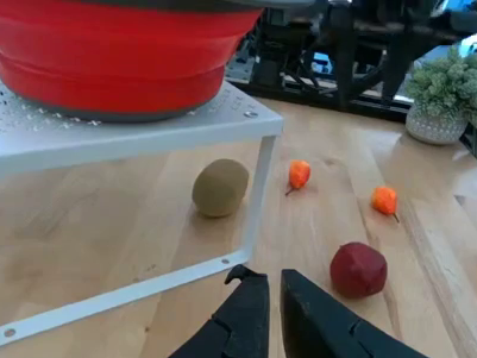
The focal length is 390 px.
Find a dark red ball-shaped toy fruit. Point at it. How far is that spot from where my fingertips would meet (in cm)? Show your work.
Where the fingertips would meet: pixel (271, 282), depth ≈ 11.0 cm
Dark red ball-shaped toy fruit: pixel (358, 264), depth ≈ 31.0 cm
Ahead = object depth - fingertip depth = 31.0 - 11.0 = 20.0 cm
Right of the fingertips ≈ 8.9 cm
Down from the fingertips ≈ 2.1 cm
Total distance = √(ahead² + right² + down²) = √(20.0² + 8.9² + 2.1²) = 22.0 cm
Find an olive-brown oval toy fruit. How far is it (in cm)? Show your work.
Location: (221, 182)
Edges: (210, 217), (229, 159)
Size in the image = √((229 - 210)² + (217 - 159)²) = 61 px
Real size ≈ 6.2 cm
Distance = focal length · real size / size in the image = 390 · 6.2 / 61 = 39.6 cm
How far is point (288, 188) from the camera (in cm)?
46.1
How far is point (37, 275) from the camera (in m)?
0.299
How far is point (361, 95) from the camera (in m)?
0.720
